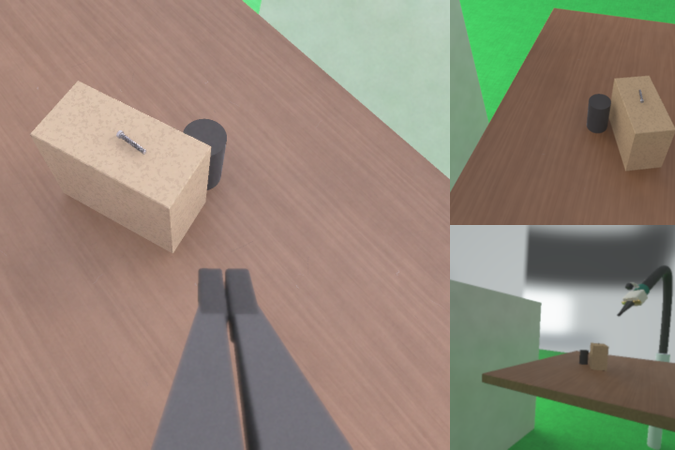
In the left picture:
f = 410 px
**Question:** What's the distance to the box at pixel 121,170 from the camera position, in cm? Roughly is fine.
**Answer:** About 30 cm.

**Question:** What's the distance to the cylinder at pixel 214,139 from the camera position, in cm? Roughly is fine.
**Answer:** About 36 cm.

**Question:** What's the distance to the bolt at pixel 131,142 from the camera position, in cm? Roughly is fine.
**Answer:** About 31 cm.

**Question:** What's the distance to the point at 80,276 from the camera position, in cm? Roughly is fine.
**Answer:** About 36 cm.

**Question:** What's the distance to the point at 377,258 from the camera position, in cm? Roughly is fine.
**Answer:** About 40 cm.

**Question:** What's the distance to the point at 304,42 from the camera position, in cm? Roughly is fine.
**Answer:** About 92 cm.

